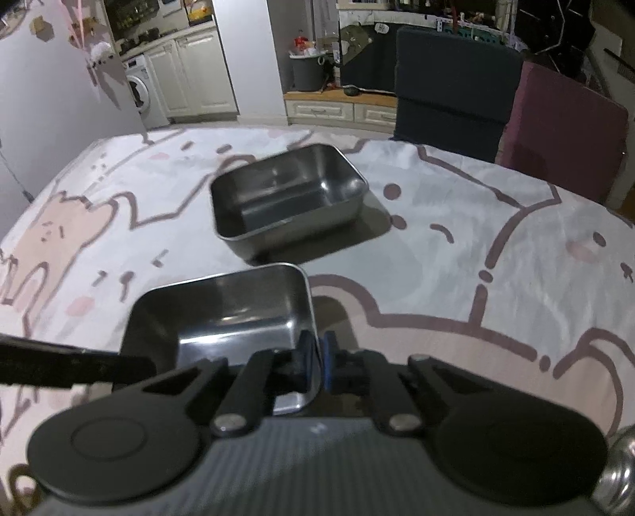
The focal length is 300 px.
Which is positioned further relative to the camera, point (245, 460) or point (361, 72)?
point (361, 72)

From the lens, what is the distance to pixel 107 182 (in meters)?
0.41

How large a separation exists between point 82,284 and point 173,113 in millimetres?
2770

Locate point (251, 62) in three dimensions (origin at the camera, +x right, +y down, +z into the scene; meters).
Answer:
(-0.468, -1.440, 1.656)

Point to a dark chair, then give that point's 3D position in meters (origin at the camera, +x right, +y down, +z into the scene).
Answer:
(453, 83), at (0.407, -0.562, 0.693)

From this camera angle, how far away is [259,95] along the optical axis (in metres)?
1.88

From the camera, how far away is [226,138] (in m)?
0.42

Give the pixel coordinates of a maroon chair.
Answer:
(563, 131)

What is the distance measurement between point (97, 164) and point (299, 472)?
695 mm

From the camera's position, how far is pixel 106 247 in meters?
0.30

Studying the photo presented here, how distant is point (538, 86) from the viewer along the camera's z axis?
3.030 ft

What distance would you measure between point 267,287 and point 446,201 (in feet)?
0.68

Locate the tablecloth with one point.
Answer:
(476,237)

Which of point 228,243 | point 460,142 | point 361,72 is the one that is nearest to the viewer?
point 228,243

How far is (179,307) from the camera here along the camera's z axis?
199 mm

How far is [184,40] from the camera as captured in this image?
5.261 feet

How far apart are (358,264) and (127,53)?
10.220 ft

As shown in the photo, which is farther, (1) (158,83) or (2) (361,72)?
(1) (158,83)

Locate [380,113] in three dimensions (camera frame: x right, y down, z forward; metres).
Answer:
(0.402, -1.010, 1.694)

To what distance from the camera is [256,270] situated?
18.6 centimetres
